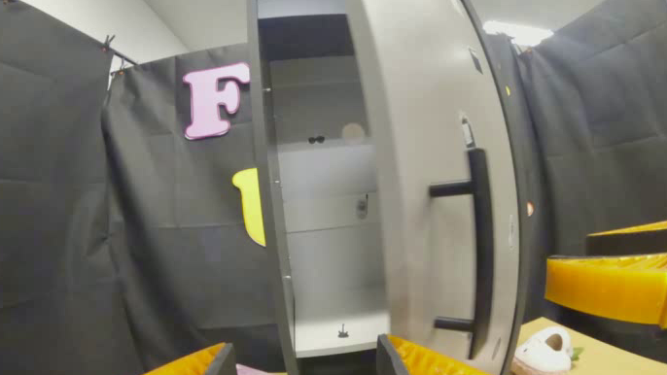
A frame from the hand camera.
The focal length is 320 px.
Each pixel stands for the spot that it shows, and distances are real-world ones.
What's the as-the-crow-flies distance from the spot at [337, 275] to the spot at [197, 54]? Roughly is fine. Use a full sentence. A string stretched from the spot at [337, 275] to the spot at [197, 54] would measure 59 centimetres.
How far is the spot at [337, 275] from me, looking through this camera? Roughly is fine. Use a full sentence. The spot at [337, 275] has a depth from the camera of 36 centimetres.
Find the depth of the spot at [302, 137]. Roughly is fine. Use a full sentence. Measured from the camera, the spot at [302, 137] is 36 centimetres away.
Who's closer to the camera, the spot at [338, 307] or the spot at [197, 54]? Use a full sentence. In this photo, of the spot at [338, 307] and the spot at [197, 54], the one closer to the camera is the spot at [338, 307].
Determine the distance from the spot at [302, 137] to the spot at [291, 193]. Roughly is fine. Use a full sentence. Measured point to point, the spot at [302, 137] and the spot at [291, 193] are 8 centimetres apart.
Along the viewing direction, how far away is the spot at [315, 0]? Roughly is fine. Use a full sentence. The camera sees the spot at [315, 0] at a depth of 23 centimetres.
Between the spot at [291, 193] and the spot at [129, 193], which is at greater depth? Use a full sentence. Of the spot at [291, 193] and the spot at [129, 193], the one farther from the camera is the spot at [129, 193].
